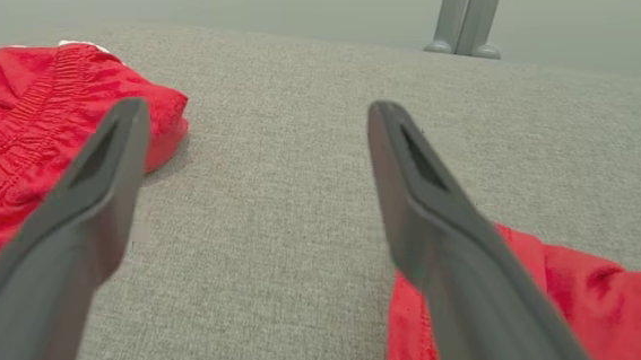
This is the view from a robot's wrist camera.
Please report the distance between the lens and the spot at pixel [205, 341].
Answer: Around 8.8 inches.
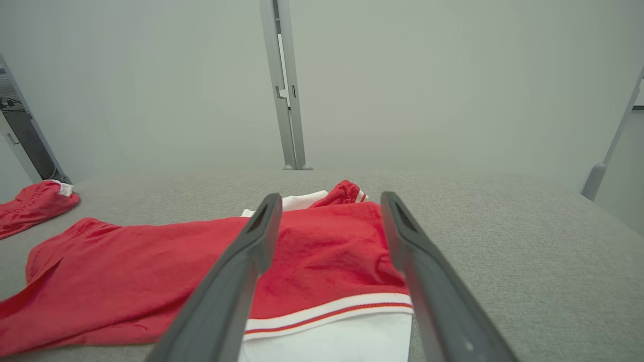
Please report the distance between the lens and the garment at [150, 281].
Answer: Around 9.4 inches.
